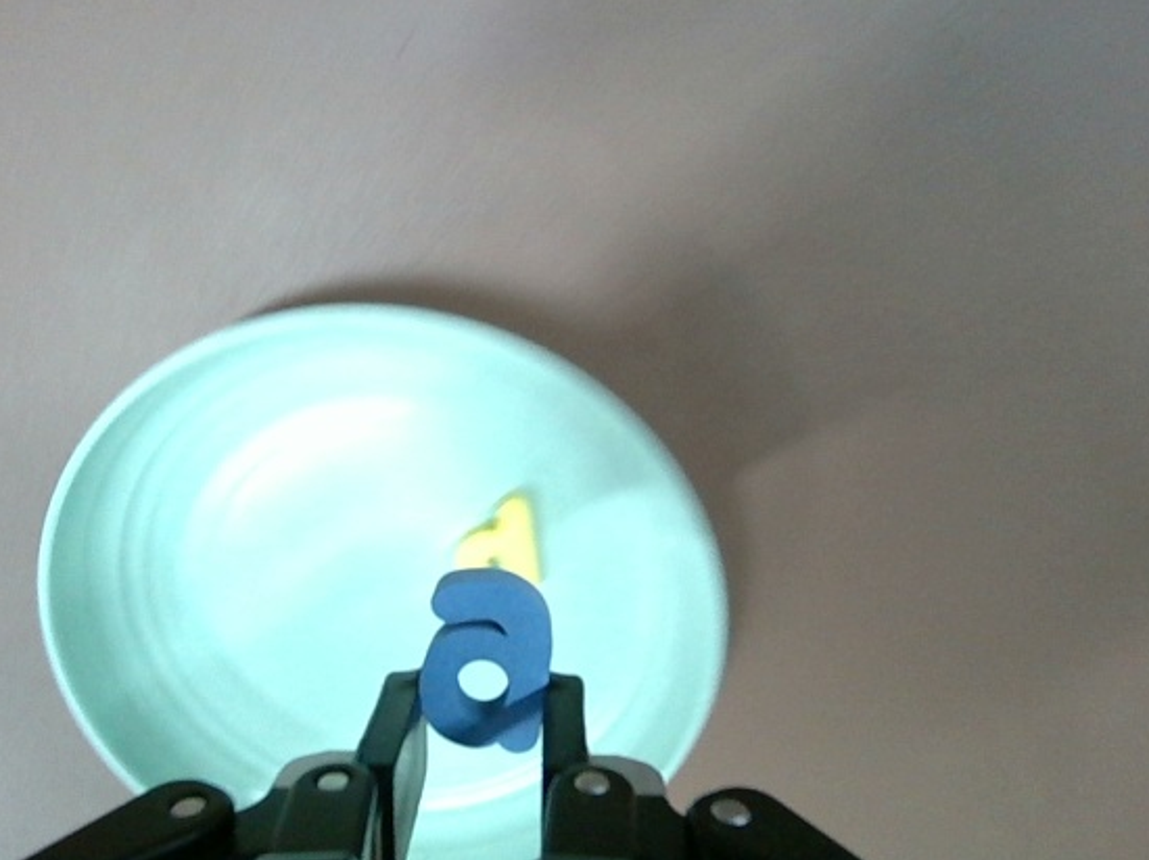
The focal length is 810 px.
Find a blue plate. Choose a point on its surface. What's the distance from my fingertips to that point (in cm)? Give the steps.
Where the fingertips would meet: at (482, 744), depth ~ 16.4 cm
Blue plate: at (260, 518), depth ~ 24.7 cm
Forward = object depth - fingertip depth = 24.7 - 16.4 = 8.3 cm
Right of the fingertips ~ -7.3 cm
Down from the fingertips ~ -3.8 cm
Distance = sqrt(forward**2 + right**2 + down**2) = sqrt(8.3**2 + (-7.3)**2 + (-3.8)**2) = 11.7 cm
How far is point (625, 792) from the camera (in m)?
0.12
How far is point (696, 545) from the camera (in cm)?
22.6
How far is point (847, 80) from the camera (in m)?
0.21
